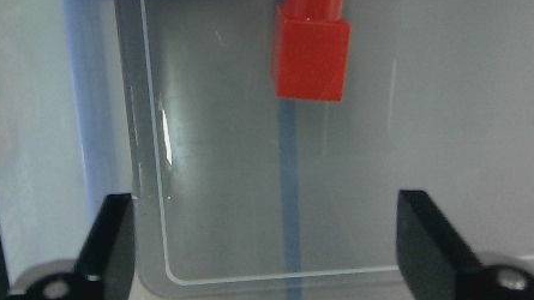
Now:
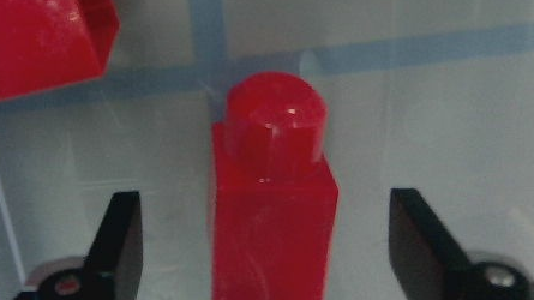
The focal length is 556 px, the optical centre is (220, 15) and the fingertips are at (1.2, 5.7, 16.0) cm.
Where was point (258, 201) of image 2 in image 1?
[305, 30]
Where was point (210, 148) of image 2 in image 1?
[274, 20]
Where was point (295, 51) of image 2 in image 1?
out of view
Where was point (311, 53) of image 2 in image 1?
out of view
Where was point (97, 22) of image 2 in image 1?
out of view
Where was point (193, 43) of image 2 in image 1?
out of view
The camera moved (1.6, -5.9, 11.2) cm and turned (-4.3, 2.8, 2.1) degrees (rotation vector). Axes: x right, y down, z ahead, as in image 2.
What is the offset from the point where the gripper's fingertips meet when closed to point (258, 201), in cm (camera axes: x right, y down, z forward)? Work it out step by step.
Match in image 1: (305, 30)
Lens distortion: small
Without the rotation = (305, 30) rotated by (4.3, -2.8, -2.1) degrees = (277, -14)
Parallax in y = -14 - 201 = -215 px
Pixels from centre = -14 - 15 = -29 px
Depth = (focal length * move down - pixels from centre * move ahead) / parallax = (556 * (-5.9) - (-29) * 11.2) / (-215) = (-3280.4 - (-324.8)) / (-215) = -2955.6 / (-215) = 13.7 cm
Right of the camera = (x - centre x) * depth / focal length = (258 - 220) * 13.7 / 556 = 0.9 cm
Down from the camera = (y - centre y) * depth / focal length = (201 - 15) * 13.7 / 556 = 4.6 cm
Offset = (right, down, depth) - fingertips = (0.9, 4.6, 13.7) - (1.2, 5.7, 16.0) = (-0.3, -1.1, -2.3) cm
Between the fingers? maybe
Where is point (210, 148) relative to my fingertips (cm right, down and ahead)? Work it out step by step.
Match in image 1: (274, 20)
Lens distortion: small
Without the rotation = (274, 20) rotated by (4.3, -2.8, -2.1) degrees = (246, -23)
Parallax in y = -23 - 148 = -171 px
Pixels from centre = -23 - 15 = -38 px
Depth = (focal length * move down - pixels from centre * move ahead) / parallax = (556 * (-5.9) - (-38) * 11.2) / (-171) = (-3280.4 - (-425.6)) / (-171) = -2854.8 / (-171) = 16.7 cm
Right of the camera = (x - centre x) * depth / focal length = (210 - 220) * 16.7 / 556 = -0.3 cm
Down from the camera = (y - centre y) * depth / focal length = (148 - 15) * 16.7 / 556 = 4.0 cm
Offset = (right, down, depth) - fingertips = (-0.3, 4.0, 16.7) - (1.2, 5.7, 16.0) = (-1.5, -1.7, 0.7) cm
Between the fingers? maybe
